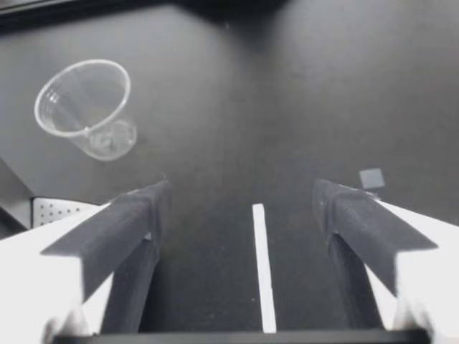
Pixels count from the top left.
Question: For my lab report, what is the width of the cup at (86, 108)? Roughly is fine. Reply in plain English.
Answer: Close to 0.08m.

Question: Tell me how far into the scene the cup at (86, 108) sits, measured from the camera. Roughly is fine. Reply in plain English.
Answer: Somewhere near 0.47m.

